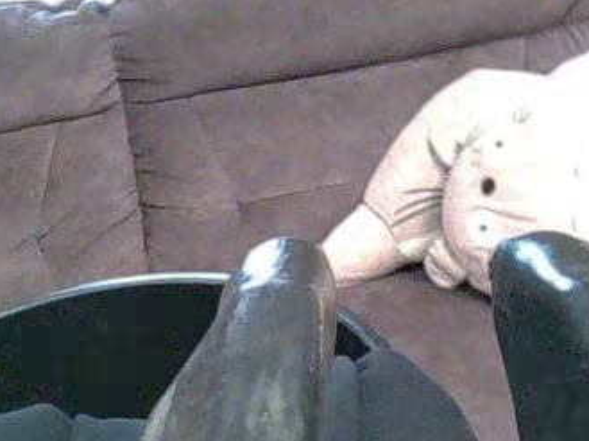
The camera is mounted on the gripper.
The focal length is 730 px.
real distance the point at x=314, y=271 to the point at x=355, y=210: 37.5 inches.
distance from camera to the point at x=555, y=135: 33.0 inches.
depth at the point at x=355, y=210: 40.6 inches.
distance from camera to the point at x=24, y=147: 42.4 inches.
